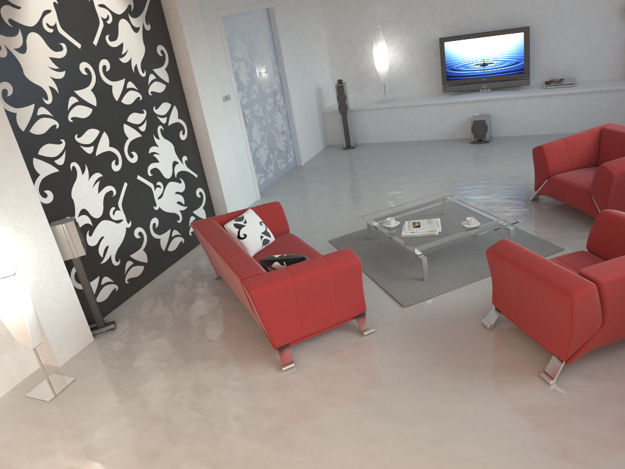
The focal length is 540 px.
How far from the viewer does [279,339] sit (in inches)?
161

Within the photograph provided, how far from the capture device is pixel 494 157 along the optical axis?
7.77 metres

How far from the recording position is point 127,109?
5.50m

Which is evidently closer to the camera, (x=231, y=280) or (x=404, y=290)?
(x=231, y=280)

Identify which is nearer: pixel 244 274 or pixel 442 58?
pixel 244 274

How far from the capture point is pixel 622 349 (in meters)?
3.68

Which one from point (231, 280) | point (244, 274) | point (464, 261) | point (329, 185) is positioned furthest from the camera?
point (329, 185)

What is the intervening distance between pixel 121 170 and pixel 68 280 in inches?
51.6

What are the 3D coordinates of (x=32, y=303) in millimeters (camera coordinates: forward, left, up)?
(4164, 2157, -528)

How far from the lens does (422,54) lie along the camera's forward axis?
918 cm

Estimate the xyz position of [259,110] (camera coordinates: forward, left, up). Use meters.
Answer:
(7.95, 0.78, 1.82)

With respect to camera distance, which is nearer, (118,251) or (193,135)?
(118,251)

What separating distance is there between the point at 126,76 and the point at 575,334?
15.3ft

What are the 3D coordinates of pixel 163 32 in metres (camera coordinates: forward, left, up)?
(5.94, 1.64, 2.22)

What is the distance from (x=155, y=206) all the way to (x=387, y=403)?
352cm

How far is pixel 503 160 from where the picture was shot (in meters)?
7.58

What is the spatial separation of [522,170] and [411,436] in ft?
15.9

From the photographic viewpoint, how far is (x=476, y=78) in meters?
8.76

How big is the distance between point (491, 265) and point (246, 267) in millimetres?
1816

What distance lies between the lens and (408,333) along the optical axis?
4236mm

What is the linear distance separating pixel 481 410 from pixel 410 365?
2.08 ft

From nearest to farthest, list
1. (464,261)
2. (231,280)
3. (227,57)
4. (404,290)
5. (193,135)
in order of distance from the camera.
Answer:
(231,280) → (404,290) → (464,261) → (193,135) → (227,57)

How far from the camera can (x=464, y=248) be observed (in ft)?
17.6
